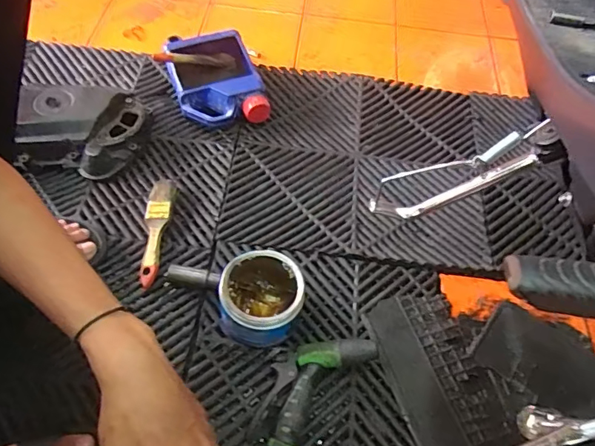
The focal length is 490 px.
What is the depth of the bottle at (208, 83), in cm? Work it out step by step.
Edges: (169, 79), (262, 79)
Real size across the view: about 16.3 cm
Size in pixels = 262 - 169 = 93 px
Distance = focal length * real size / size in pixels = 490 * 16.3 / 93 = 85.9 cm
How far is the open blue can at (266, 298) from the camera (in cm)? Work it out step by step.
Edges: (260, 249), (260, 347)
Real size across the view: about 12.4 cm
Size in pixels = 347 - 249 = 98 px
Distance = focal length * real size / size in pixels = 490 * 12.4 / 98 = 62.0 cm
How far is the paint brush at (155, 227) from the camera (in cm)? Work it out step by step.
Edges: (167, 178), (141, 285)
Real size across the view: about 15.7 cm
Size in pixels = sqrt((167 - 141)^2 + (285 - 178)^2) = 110 px
Distance = focal length * real size / size in pixels = 490 * 15.7 / 110 = 69.9 cm
